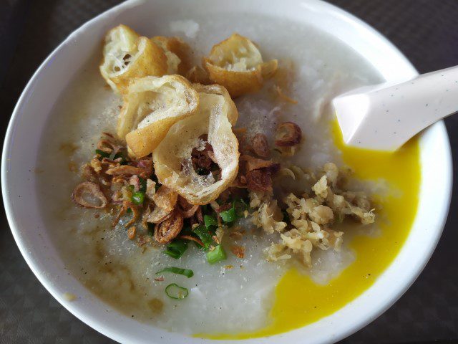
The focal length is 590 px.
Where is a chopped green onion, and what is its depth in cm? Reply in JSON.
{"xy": [177, 271], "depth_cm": 20.7}
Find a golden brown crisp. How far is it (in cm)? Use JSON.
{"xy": [238, 65], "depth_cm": 23.5}
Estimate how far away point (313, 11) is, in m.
0.249
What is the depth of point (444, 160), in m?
0.216
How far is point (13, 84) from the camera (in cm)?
27.0
